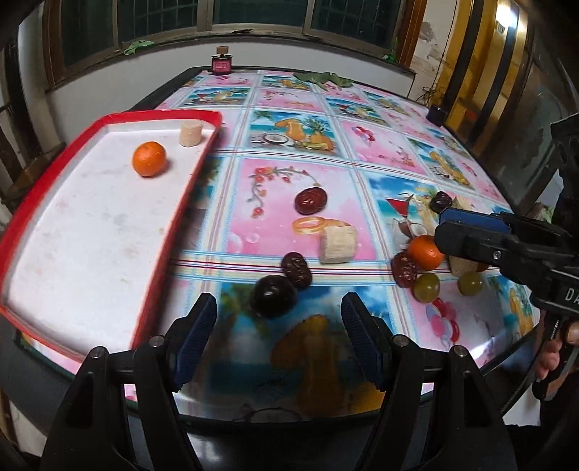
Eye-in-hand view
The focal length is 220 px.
Q: Find the depth of the green grape at (427, 287). Give it in inches. Roughly is fine. Number only.
A: 6
Q: Edge to edge, how wide is the dark round fruit at (272, 296) in inches? Roughly is fine. Number only.
A: 1
Q: Is the beige chunk at (338, 241) nearer to the camera than the dark round fruit at (272, 296), or the other way round?
A: dark round fruit
